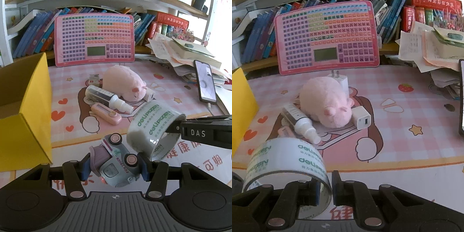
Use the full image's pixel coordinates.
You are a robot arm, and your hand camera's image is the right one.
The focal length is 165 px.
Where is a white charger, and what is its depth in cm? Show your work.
Pixel: (362, 117)
Edge pixels: (357, 106), (365, 128)
Size in pixels = √((365 - 357)² + (128 - 106)²) = 23 px
True size ≈ 3.9 cm
Depth = focal length × true size / size in pixels = 165 × 3.9 / 23 = 28.0 cm
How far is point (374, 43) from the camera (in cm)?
40.3
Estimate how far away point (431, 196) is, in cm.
16.7
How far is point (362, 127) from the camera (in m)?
0.271
